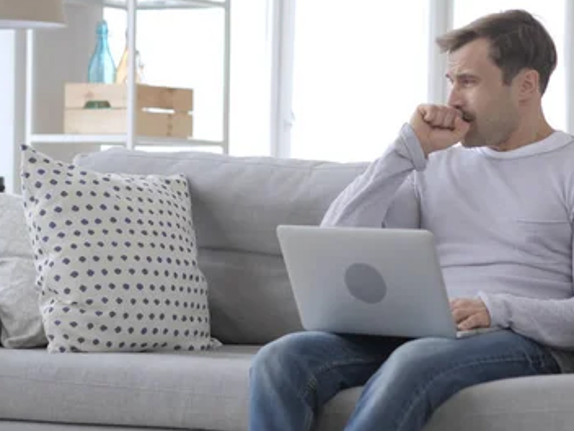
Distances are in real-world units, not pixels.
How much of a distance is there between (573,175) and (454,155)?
401mm

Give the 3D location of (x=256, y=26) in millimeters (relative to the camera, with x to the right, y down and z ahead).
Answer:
(-126, -788, 10560)

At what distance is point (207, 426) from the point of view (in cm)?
478

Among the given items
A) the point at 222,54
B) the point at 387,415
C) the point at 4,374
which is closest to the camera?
the point at 387,415

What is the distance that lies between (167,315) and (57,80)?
383 centimetres

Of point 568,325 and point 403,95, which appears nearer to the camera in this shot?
point 568,325

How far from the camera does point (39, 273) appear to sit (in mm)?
5408

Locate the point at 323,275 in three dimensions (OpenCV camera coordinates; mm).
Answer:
(65, 106, 4479)

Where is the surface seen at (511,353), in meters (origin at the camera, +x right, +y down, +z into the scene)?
(0.41, 0.25, 4.56)

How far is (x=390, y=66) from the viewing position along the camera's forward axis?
10888mm

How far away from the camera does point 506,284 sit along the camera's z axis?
4957 millimetres

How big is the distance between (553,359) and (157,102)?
429 cm

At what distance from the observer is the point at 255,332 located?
18.9 feet

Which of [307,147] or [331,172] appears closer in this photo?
[331,172]

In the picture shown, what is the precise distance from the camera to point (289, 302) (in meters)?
5.69

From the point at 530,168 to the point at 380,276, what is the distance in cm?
83

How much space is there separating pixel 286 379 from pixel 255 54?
247 inches

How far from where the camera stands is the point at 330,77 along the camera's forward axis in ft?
35.3

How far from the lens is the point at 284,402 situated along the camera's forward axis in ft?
14.1

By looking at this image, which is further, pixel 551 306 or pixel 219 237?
pixel 219 237

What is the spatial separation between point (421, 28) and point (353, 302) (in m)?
6.46

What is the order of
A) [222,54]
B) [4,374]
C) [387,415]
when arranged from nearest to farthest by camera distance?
[387,415] < [4,374] < [222,54]

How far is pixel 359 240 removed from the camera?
4.32 metres
